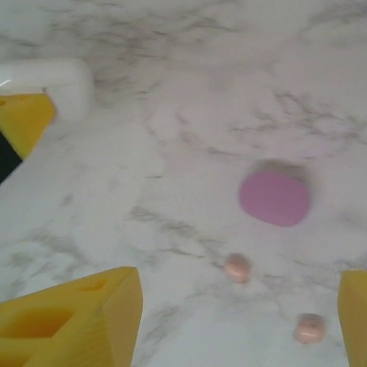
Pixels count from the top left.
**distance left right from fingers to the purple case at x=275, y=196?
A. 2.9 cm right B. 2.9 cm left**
A.

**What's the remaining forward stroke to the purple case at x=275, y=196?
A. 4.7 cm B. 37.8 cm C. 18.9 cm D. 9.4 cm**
C.

